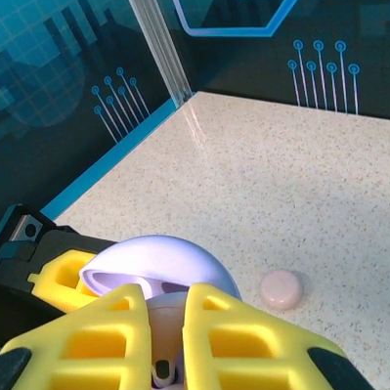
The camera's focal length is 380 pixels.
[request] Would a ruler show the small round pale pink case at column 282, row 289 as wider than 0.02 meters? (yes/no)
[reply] Yes
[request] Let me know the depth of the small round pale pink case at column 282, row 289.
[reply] I'd say 443 millimeters.
